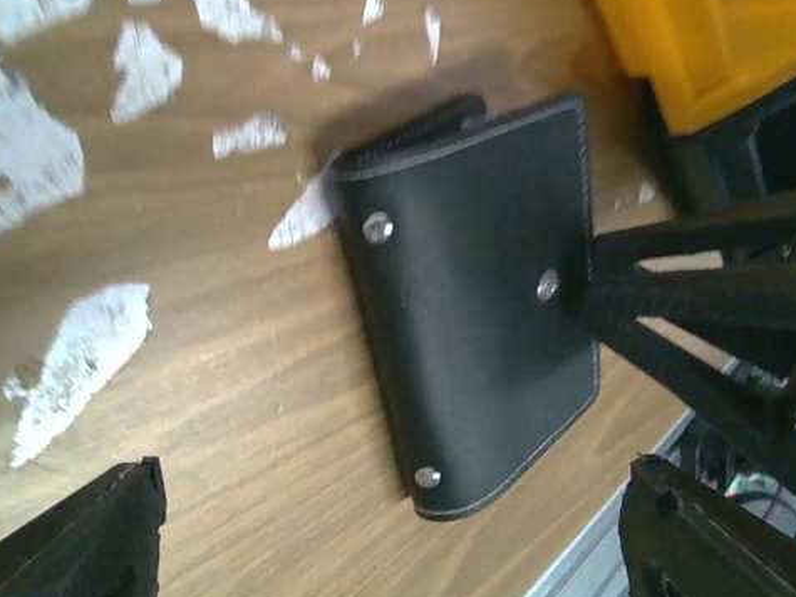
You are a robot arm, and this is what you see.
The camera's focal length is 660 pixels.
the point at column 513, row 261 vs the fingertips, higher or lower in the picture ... Higher.
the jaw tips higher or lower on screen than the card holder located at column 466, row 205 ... Lower.
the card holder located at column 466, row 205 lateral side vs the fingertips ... Right.
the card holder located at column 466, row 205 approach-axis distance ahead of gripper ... 8.4 cm.
